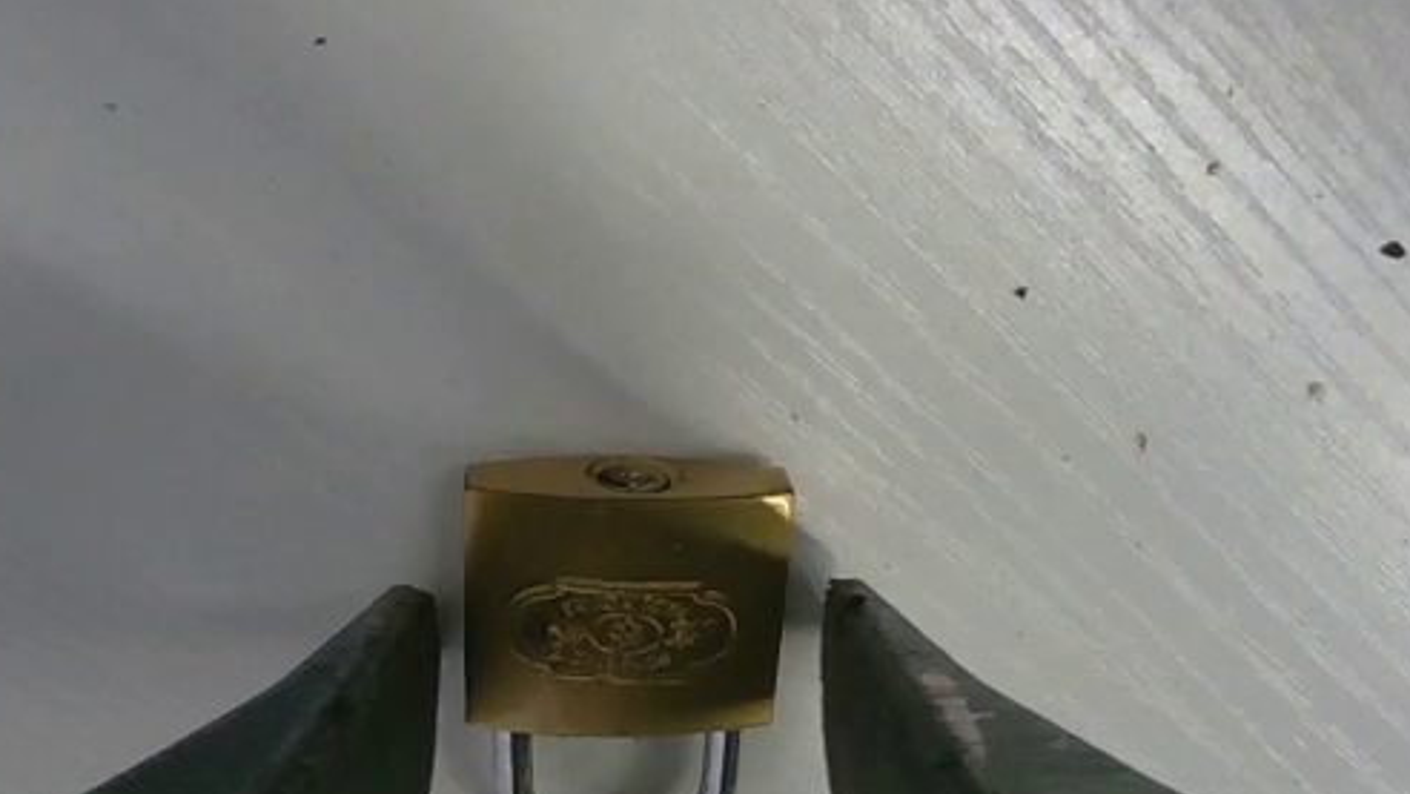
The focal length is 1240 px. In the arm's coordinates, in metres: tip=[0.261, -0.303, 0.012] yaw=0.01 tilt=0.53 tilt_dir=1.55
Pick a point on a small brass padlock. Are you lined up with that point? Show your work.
Small brass padlock: pixel (629, 548)
Where the gripper would land: (627, 606)
Error right in the image ≈ 0.000 m
Error up in the image ≈ 0.011 m
Image right, in the arm's axes = (cos(yaw), sin(yaw)) = (cos(0.01), sin(0.01)) = (1.000, 0.010)
Image up, in the arm's axes = (-sin(yaw), cos(yaw)) = (-0.010, 1.000)
Move = error right · image right + error up · image up = 0.000 · (1.000, 0.010) + 0.011 · (-0.010, 1.000) = (0.000, 0.011) m
New position = tip + move = (0.261, -0.303) + (0.000, 0.011) = (0.261, -0.292) m
Distance to move = √(0.000² + 0.011²) = 0.011 m
Lined up (within 0.02 m)? 0.011 < 0.02, so yes
